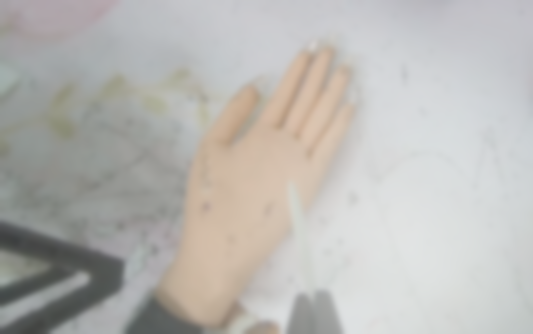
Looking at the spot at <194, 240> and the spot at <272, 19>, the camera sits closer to the spot at <194, 240>.
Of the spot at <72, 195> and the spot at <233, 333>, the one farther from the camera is the spot at <72, 195>.
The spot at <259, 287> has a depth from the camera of twenty-two centimetres.
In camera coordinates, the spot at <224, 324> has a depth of nineteen centimetres.
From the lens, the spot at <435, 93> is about twenty-two centimetres away.
